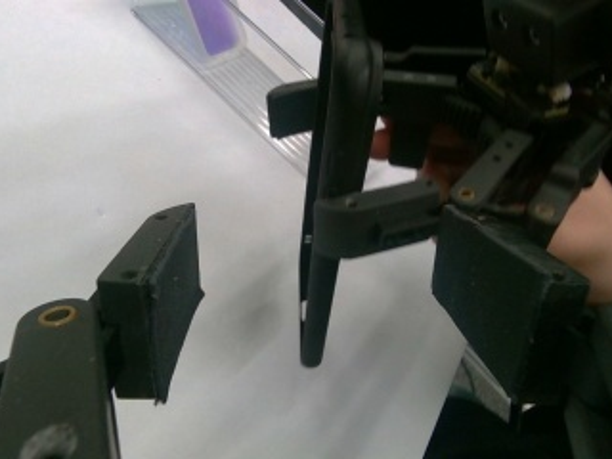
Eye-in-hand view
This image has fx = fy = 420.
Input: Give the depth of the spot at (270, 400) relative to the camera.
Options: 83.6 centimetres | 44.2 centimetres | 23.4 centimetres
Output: 23.4 centimetres
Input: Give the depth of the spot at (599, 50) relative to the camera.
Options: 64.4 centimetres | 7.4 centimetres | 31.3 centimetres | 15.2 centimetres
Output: 15.2 centimetres
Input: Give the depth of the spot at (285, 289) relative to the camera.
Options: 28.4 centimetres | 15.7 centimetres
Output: 28.4 centimetres
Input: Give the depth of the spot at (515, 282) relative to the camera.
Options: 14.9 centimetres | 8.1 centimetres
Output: 8.1 centimetres
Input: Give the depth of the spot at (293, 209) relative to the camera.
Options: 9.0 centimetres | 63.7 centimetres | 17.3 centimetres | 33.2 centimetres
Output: 33.2 centimetres
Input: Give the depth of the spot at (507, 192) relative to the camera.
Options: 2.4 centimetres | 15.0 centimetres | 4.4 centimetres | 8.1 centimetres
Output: 15.0 centimetres
